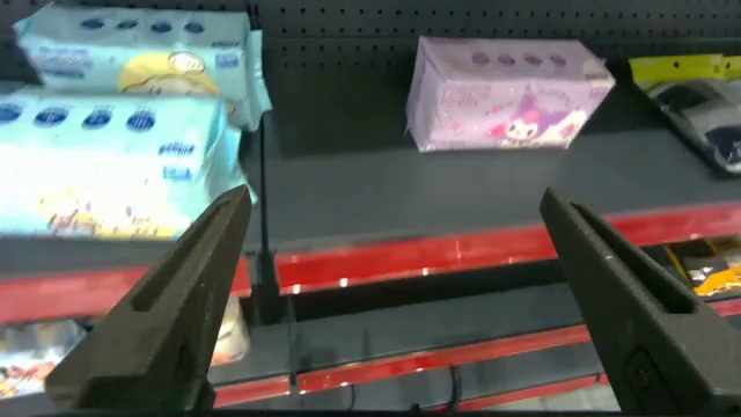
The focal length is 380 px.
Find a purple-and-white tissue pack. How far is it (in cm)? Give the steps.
Position in the image: (505, 94)
Edge pixels: (410, 94), (602, 98)
Span in pixels = √((602 − 410)² + (98 − 94)²) = 192 px
Actual span ≈ 21.5 cm
Distance from the camera = focal length × actual span / span in pixels = 380 × 21.5 / 192 = 42.6 cm
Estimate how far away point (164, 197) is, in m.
0.297
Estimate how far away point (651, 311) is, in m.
0.078
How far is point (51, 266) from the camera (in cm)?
32.6
